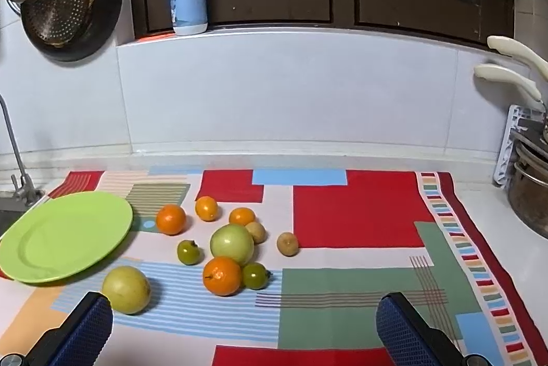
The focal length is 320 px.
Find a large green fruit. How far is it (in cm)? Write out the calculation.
Location: (232, 240)
Edge pixels: (212, 235), (253, 249)
Apparent span = sqrt((253 - 212)**2 + (249 - 235)**2) = 43 px
Actual span ~ 4.8 cm
Distance from the camera = focal length * actual span / apparent span = 320 * 4.8 / 43 = 35.7 cm
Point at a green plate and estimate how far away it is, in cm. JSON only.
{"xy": [67, 233], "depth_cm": 42.6}
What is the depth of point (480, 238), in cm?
37.0
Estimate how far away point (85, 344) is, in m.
0.09
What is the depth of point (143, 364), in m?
0.25
